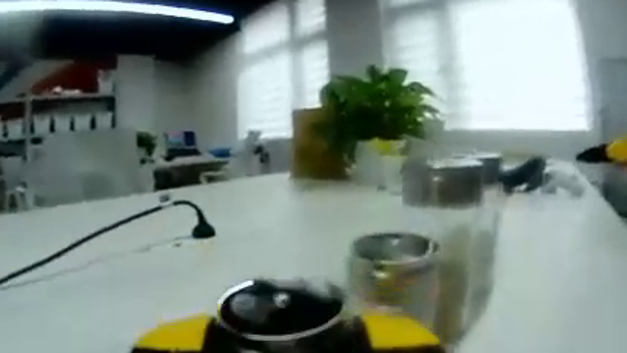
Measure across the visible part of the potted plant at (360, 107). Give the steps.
Actual size ~ 29.9 cm
Edges: (330, 82), (404, 142)
Apparent size = sqrt((404 - 330)**2 + (142 - 82)**2) = 95 px
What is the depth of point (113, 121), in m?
4.447
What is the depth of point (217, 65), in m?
4.809
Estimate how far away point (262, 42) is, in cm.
394.4
